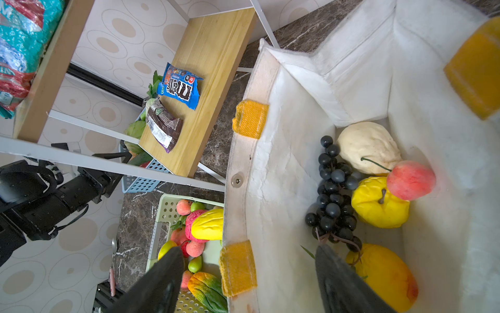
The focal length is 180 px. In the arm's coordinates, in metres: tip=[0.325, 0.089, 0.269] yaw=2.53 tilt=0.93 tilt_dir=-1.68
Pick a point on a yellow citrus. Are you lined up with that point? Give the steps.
Yellow citrus: pixel (379, 206)
Going straight down, the gripper lands at: (319, 230)
Offset right in the image ≈ 0.073 m
Offset up in the image ≈ 0.028 m
Image right, in the arm's axes = (cos(yaw), sin(yaw)) = (cos(2.53), sin(2.53)) = (-0.819, 0.574)
Image up, in the arm's axes = (-sin(yaw), cos(yaw)) = (-0.574, -0.819)
Move = offset right · image right + offset up · image up = 0.073 · (-0.819, 0.574) + 0.028 · (-0.574, -0.819) = (-0.076, 0.019) m
Goal = tip + move = (0.325, 0.089) + (-0.076, 0.019) = (0.249, 0.108) m
Length of the move = √((-0.076)² + 0.019²) = 0.078 m
Lined up (within 0.02 m)? 0.078 ≥ 0.02, so no
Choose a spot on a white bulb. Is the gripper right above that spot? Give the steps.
White bulb: pixel (368, 146)
Going straight down, the gripper lands at: (319, 230)
Offset right in the image ≈ 0.074 m
Offset up in the image ≈ 0.101 m
Image right, in the arm's axes = (cos(yaw), sin(yaw)) = (cos(2.53), sin(2.53)) = (-0.819, 0.574)
Image up, in the arm's axes = (-sin(yaw), cos(yaw)) = (-0.574, -0.819)
Move = offset right · image right + offset up · image up = 0.074 · (-0.819, 0.574) + 0.101 · (-0.574, -0.819) = (-0.119, -0.040) m
Goal = tip + move = (0.325, 0.089) + (-0.119, -0.040) = (0.206, 0.049) m
Length of the move = √((-0.119)² + (-0.040)²) = 0.126 m
Lined up (within 0.02 m)? 0.126 ≥ 0.02, so no
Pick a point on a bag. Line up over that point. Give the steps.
Bag: pixel (284, 162)
Going straight down, the gripper lands at: (319, 230)
Offset right in the image ≈ -0.029 m
Offset up in the image ≈ 0.086 m
Image right, in the arm's axes = (cos(yaw), sin(yaw)) = (cos(2.53), sin(2.53)) = (-0.819, 0.574)
Image up, in the arm's axes = (-sin(yaw), cos(yaw)) = (-0.574, -0.819)
Move = offset right · image right + offset up · image up = -0.029 · (-0.819, 0.574) + 0.086 · (-0.574, -0.819) = (-0.026, -0.087) m
Goal = tip + move = (0.325, 0.089) + (-0.026, -0.087) = (0.299, 0.002) m
Length of the move = √((-0.026)² + (-0.087)²) = 0.091 m
Lined up to begin with (within 0.02 m)? 0.091 ≥ 0.02, so no
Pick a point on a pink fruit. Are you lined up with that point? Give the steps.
Pink fruit: pixel (409, 180)
Going straight down, the gripper lands at: (319, 230)
Offset right in the image ≈ 0.102 m
Offset up in the image ≈ 0.051 m
Image right, in the arm's axes = (cos(yaw), sin(yaw)) = (cos(2.53), sin(2.53)) = (-0.819, 0.574)
Image up, in the arm's axes = (-sin(yaw), cos(yaw)) = (-0.574, -0.819)
Move = offset right · image right + offset up · image up = 0.102 · (-0.819, 0.574) + 0.051 · (-0.574, -0.819) = (-0.113, 0.017) m
Goal = tip + move = (0.325, 0.089) + (-0.113, 0.017) = (0.212, 0.106) m
Length of the move = √((-0.113)² + 0.017²) = 0.114 m
Lined up (within 0.02 m)? 0.114 ≥ 0.02, so no
